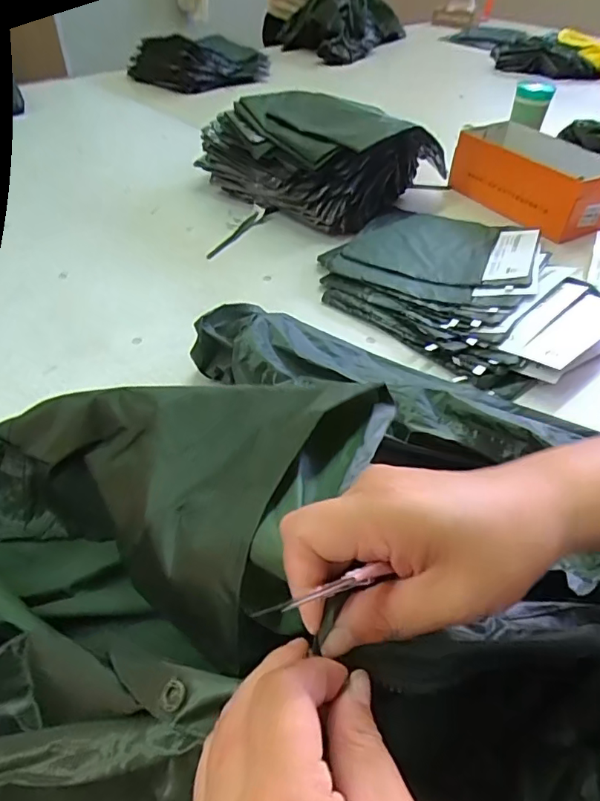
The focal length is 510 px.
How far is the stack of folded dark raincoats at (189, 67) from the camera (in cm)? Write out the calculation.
Endpoints: (128, 63), (269, 66)
True size ≈ 39.8 cm
Size in pixels = √((269 − 128)² + (66 − 63)²) = 141 px
Distance = focal length × true size / size in pixels = 510 × 39.8 / 141 = 144.0 cm
